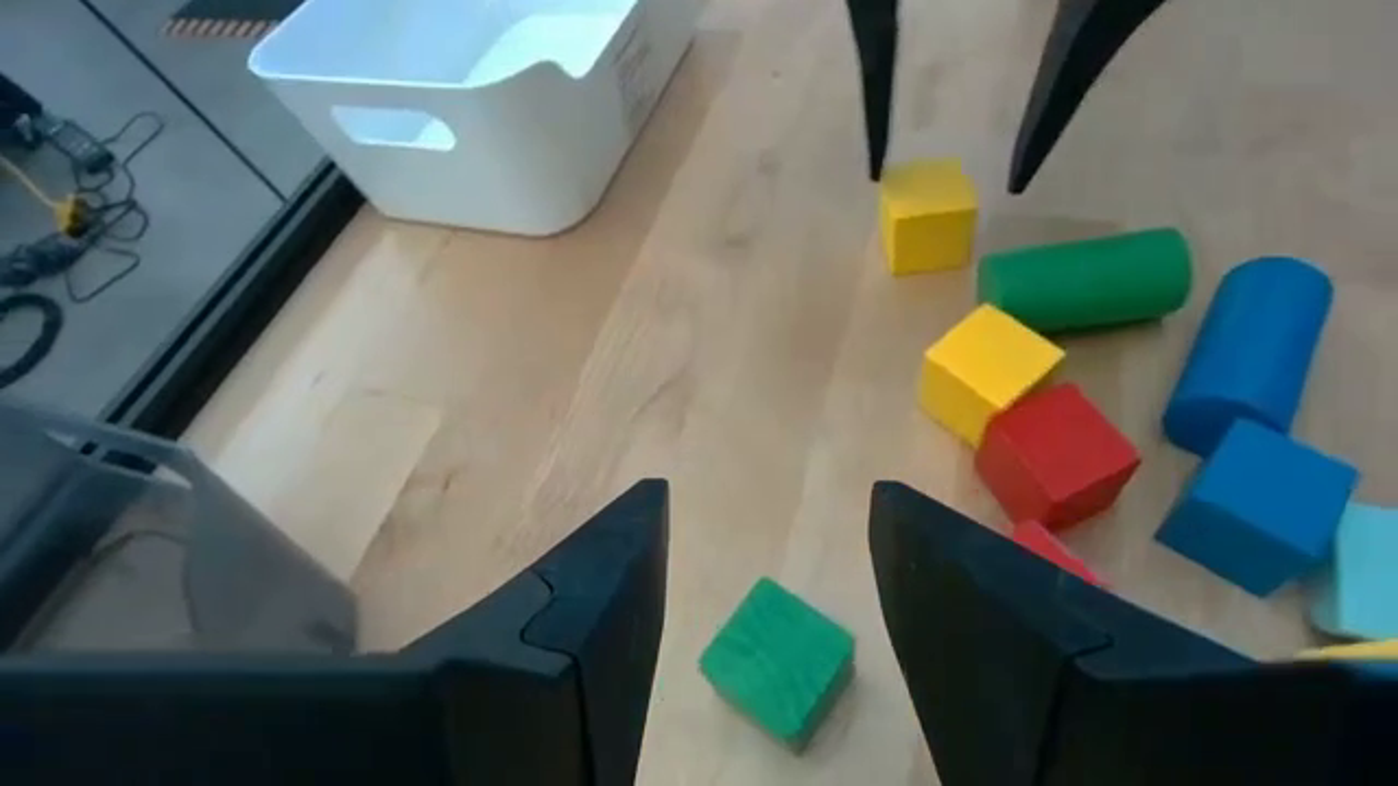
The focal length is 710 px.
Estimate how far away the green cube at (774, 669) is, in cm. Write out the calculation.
True size ≈ 3.1 cm
Endpoints: (743, 714), (818, 609)
Apparent size = √((818 − 743)² + (714 − 609)²) = 129 px
Depth = focal length × true size ÷ apparent size = 710 × 3.1 ÷ 129 = 17.1 cm
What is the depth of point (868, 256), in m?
0.28
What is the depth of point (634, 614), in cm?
8.1
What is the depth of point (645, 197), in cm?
32.6
